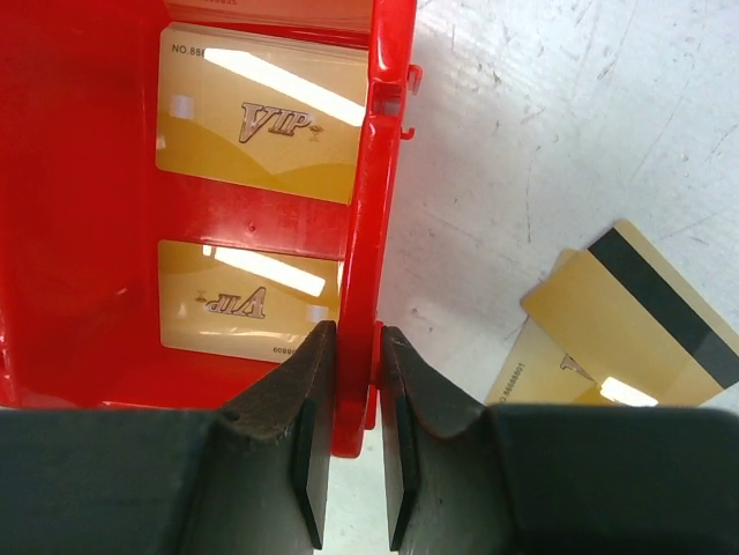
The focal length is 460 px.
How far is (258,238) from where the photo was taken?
0.651ft

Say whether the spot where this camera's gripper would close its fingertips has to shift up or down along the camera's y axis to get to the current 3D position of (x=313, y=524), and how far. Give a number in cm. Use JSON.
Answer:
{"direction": "down", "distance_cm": 2.2}

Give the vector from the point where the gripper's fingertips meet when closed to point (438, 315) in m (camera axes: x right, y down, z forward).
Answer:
(0.035, -0.001, 0.057)

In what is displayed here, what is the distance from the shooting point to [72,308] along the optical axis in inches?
6.64

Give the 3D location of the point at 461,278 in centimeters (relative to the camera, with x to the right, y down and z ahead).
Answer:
(4.1, 0.1, 19.8)

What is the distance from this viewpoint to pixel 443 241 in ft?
0.640

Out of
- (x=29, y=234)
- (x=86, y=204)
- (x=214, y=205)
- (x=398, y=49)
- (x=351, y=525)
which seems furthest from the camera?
(x=351, y=525)

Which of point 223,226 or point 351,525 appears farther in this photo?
point 351,525

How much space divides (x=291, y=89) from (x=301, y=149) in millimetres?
23

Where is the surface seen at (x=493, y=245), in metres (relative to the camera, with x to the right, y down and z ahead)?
(0.053, -0.013, 0.191)

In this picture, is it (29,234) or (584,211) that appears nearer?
(29,234)

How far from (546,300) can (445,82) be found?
99 millimetres

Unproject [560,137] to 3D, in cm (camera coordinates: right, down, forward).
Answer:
(7.4, -5.3, 17.4)

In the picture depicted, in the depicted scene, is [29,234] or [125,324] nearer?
[29,234]

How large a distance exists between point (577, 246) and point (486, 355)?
0.062m

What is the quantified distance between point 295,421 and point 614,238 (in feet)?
0.530

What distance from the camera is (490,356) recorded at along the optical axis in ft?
0.679

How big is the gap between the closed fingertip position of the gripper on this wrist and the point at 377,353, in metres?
0.021

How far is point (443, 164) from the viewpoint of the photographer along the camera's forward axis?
18.6cm

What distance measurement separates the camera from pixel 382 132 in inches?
4.40

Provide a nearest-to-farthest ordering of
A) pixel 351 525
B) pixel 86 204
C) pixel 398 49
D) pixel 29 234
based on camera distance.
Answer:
pixel 398 49, pixel 29 234, pixel 86 204, pixel 351 525

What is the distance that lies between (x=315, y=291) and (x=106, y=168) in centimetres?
9.6

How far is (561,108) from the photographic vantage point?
171 mm

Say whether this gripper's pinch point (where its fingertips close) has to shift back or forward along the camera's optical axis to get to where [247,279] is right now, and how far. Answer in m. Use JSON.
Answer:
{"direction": "forward", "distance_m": 0.056}

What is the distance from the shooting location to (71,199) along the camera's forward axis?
0.159 meters

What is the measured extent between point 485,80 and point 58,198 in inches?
6.28

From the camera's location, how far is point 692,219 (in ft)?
0.569
